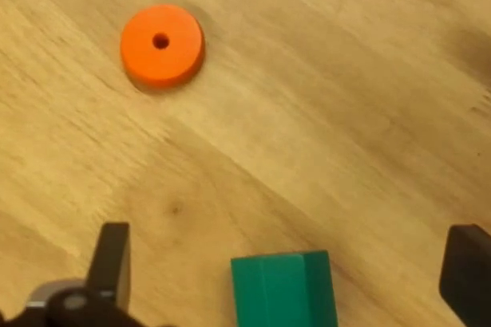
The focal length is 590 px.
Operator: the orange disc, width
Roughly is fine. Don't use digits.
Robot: Thirty-six millimetres.
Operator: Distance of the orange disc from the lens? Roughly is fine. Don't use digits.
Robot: Two hundred fifty-eight millimetres.
